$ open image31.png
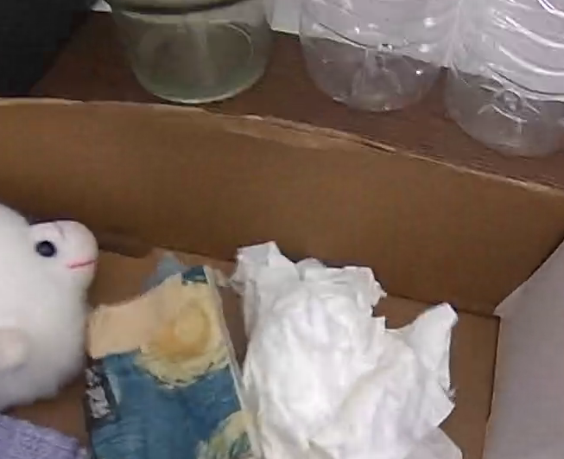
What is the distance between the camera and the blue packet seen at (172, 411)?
I'd say 0.171 metres.

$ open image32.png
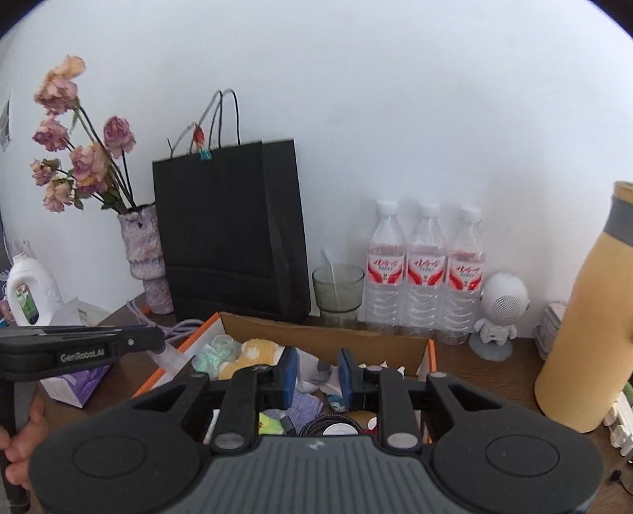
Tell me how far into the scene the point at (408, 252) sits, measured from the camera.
It's 0.420 metres away.

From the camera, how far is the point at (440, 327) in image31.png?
Roughly 0.173 metres from the viewpoint.

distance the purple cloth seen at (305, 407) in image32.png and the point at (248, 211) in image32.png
Around 0.274 metres.

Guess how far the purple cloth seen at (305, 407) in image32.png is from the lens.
Looks like 0.345 metres.

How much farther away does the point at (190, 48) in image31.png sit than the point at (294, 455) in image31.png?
Something like 0.083 metres.

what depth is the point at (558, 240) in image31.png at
The depth is 0.171 metres.

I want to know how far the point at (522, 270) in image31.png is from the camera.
I'd estimate 0.186 metres.

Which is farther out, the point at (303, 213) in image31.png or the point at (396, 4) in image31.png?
The point at (396, 4) in image31.png, by depth.

